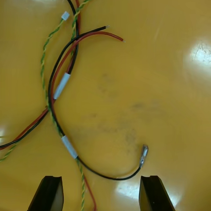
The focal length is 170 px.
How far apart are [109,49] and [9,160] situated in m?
0.135

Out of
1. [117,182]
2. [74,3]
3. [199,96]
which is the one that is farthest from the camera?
[117,182]

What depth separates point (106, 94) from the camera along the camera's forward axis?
14.4 centimetres

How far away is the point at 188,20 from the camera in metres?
0.128

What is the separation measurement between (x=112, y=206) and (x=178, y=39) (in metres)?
0.168

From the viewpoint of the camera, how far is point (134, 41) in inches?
5.20

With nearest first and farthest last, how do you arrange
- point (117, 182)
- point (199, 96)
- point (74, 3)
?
1. point (74, 3)
2. point (199, 96)
3. point (117, 182)

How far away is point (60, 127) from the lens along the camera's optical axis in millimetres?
147

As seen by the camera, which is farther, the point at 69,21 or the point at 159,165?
the point at 159,165

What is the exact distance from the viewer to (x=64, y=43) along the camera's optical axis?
0.131 m

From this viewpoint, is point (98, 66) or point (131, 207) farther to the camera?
point (131, 207)

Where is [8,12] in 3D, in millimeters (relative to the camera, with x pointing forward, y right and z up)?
(124, -73, 70)

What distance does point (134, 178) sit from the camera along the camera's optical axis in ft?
0.555

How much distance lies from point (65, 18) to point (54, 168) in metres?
0.131

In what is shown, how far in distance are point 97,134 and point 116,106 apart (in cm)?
3.1

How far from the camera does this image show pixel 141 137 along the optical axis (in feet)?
0.514

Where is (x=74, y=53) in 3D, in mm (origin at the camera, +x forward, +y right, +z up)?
(131, -24, 40)

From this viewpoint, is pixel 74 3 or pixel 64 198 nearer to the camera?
pixel 74 3

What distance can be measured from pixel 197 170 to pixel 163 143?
45 millimetres

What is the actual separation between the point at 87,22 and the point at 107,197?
0.162 metres

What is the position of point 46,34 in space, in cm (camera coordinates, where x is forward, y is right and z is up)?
(12.9, -4.5, 5.5)

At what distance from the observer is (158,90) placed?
0.473 ft

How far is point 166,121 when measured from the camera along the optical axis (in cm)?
15.2
